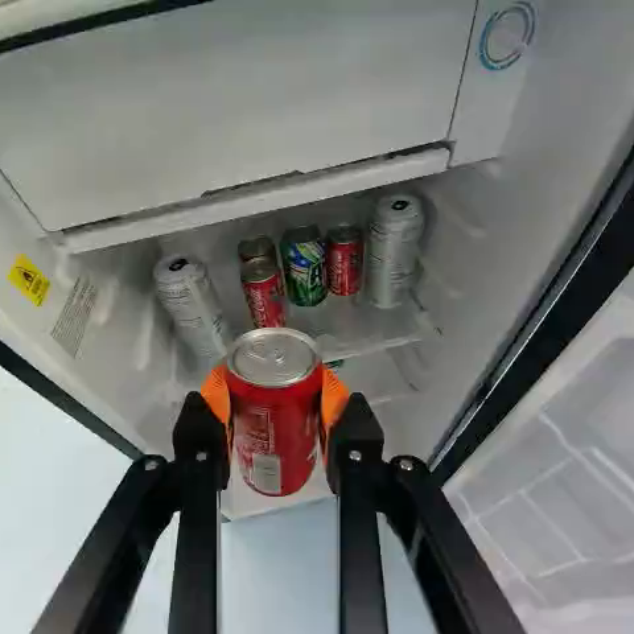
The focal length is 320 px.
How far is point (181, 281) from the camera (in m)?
0.365
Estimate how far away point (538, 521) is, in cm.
29.8
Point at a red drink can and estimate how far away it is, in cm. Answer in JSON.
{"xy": [259, 274], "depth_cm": 44.0}
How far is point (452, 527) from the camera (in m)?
0.100
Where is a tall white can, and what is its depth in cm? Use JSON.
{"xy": [398, 223], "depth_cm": 38.0}
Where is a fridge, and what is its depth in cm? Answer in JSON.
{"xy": [66, 145], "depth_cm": 19.8}
